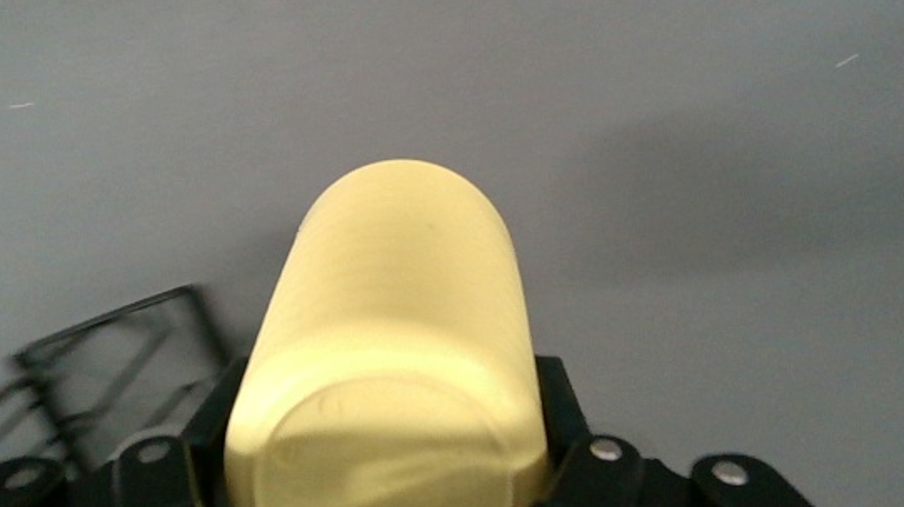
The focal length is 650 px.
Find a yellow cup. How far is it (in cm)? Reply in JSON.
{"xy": [386, 436], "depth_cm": 10.6}
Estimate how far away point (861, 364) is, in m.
0.34
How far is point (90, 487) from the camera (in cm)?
11.0
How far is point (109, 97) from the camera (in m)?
0.35
